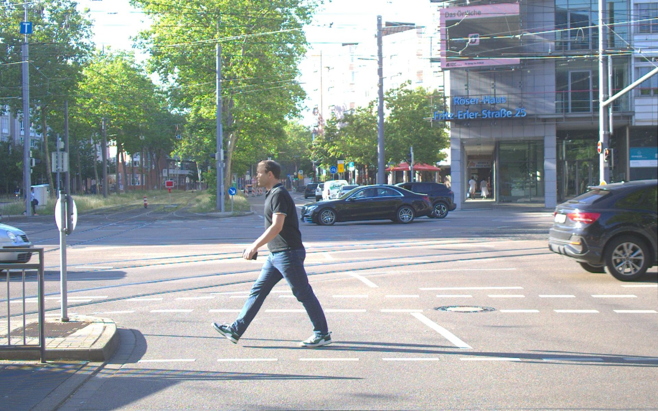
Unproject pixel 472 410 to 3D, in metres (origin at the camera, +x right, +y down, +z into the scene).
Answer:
(0.99, 1.42, 7.99)

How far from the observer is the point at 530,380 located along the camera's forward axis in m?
9.25

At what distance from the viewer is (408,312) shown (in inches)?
558

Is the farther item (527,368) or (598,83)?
(598,83)

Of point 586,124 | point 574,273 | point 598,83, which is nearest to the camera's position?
point 574,273

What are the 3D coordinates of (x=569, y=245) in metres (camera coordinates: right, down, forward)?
(3.69, 0.67, 17.86)

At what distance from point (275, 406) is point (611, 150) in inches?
2050

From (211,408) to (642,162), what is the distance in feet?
187

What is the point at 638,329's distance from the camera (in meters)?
12.6

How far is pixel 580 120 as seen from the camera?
62.5 meters

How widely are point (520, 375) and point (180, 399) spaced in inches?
111

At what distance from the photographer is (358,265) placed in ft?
73.0

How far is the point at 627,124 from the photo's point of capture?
6212cm

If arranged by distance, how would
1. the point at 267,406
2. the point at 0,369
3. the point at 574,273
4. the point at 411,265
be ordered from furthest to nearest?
1. the point at 411,265
2. the point at 574,273
3. the point at 0,369
4. the point at 267,406

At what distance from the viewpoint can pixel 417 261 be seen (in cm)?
2308

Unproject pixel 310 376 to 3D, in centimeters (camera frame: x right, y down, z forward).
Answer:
(-13, 141, 949)

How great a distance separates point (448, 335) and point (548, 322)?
1.77 m

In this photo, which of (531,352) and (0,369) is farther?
(531,352)

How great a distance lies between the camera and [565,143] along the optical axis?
205 feet

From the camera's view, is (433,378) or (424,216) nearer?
(433,378)

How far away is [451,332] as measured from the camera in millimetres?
12287

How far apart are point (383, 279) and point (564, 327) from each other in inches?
241

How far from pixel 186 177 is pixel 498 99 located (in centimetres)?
2555
